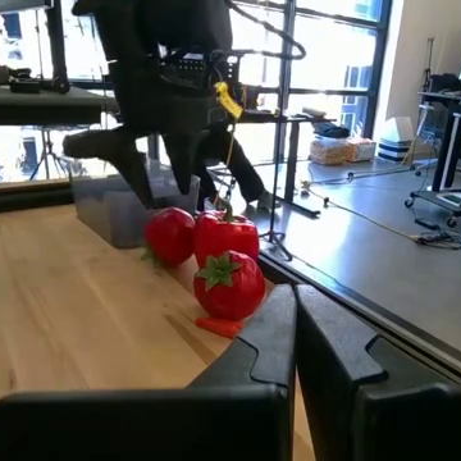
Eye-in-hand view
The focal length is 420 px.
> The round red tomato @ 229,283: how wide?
~6.8 cm
